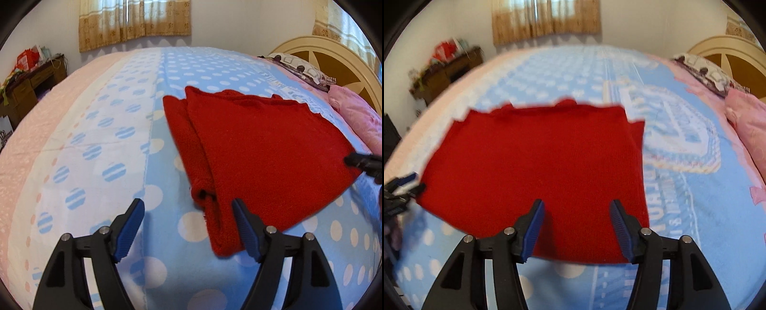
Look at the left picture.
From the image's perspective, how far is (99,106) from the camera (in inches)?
9.46

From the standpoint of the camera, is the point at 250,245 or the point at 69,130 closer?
the point at 250,245

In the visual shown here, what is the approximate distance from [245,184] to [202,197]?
41 mm

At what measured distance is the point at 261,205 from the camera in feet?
0.366

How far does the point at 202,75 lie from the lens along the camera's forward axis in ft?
1.187

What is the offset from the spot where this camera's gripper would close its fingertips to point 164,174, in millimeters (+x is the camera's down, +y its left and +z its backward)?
(-23, 22, -16)

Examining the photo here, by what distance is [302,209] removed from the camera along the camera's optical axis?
107 millimetres

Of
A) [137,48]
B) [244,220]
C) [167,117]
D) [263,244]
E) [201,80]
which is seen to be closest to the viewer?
[263,244]

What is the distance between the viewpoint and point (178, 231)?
109 mm

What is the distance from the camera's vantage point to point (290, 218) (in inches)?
4.07

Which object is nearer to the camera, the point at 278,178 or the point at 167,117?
the point at 278,178

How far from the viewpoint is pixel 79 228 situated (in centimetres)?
10.1

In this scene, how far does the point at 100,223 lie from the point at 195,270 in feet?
0.297

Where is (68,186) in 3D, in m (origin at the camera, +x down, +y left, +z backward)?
(0.027, 0.139, -0.128)

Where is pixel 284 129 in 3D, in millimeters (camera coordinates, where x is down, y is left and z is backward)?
(-54, -158, -194)

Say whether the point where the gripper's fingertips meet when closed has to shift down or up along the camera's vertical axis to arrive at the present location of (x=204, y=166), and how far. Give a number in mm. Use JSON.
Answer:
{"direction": "up", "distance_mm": 31}

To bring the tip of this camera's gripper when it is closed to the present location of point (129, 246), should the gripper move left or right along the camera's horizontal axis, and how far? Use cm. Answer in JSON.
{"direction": "left", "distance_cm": 3.5}

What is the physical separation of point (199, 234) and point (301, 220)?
4.24 inches

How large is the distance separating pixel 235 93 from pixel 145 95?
0.181 m

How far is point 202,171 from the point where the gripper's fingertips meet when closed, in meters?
0.031

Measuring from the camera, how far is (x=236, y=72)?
1.395 feet

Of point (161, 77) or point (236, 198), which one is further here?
point (161, 77)

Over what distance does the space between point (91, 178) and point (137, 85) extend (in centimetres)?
26.3

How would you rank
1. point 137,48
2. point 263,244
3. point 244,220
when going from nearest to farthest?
point 263,244
point 244,220
point 137,48

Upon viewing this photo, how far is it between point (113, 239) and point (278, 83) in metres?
0.636

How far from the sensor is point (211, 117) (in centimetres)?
18.6

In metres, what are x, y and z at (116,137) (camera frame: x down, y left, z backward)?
(-0.035, 0.096, -0.183)
